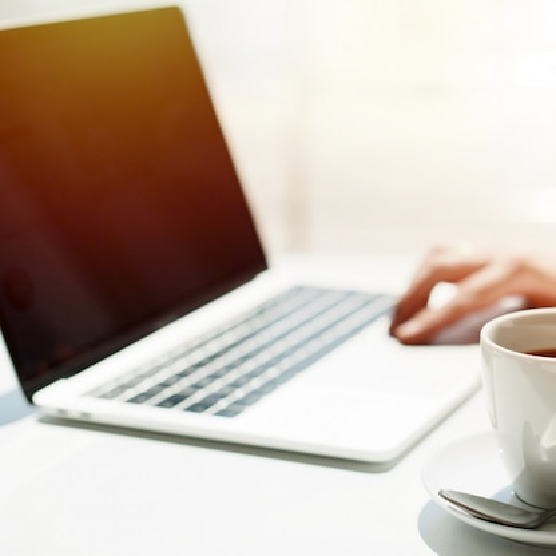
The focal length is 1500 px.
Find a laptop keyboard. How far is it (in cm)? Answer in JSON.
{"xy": [251, 353], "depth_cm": 97.0}
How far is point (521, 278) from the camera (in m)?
1.026
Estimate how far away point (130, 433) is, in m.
0.864
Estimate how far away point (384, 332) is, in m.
1.022
